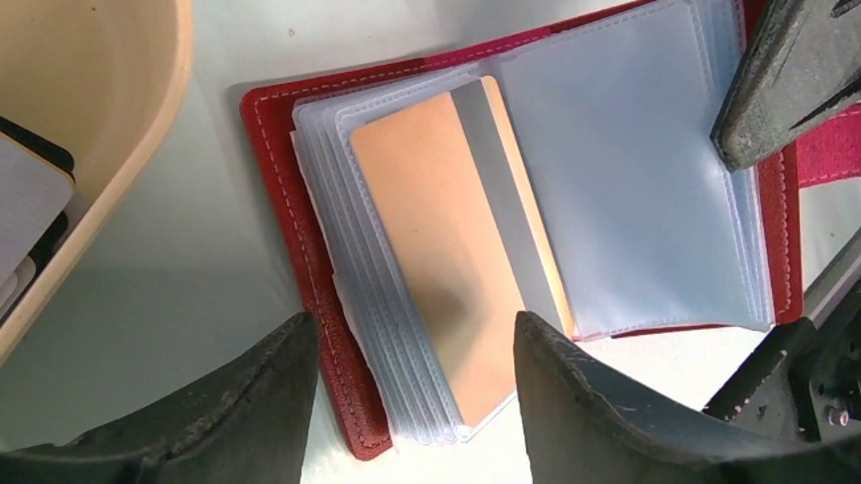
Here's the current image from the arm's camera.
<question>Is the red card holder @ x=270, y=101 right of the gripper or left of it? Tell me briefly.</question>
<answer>Confirmed: left.</answer>
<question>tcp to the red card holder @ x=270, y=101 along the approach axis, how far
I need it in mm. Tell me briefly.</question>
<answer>Around 39 mm forward.</answer>
